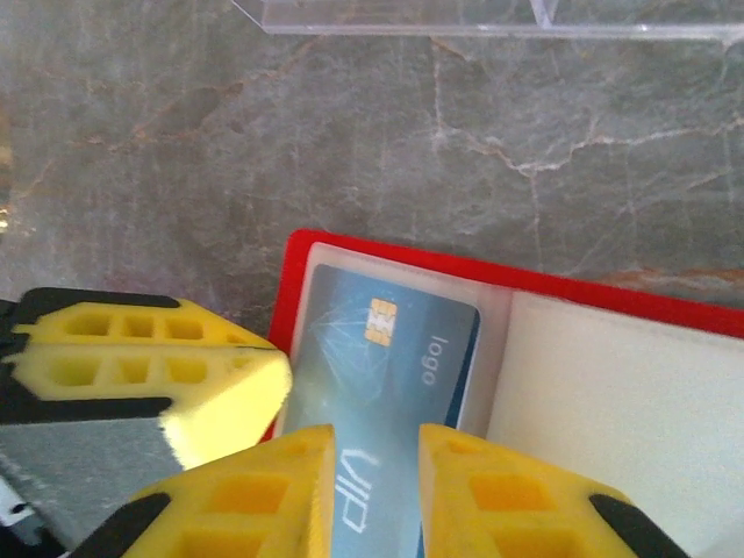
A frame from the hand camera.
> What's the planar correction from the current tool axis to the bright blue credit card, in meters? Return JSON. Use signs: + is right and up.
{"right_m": 0.002, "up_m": 0.005}
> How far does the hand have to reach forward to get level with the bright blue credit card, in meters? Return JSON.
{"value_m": 0.028}
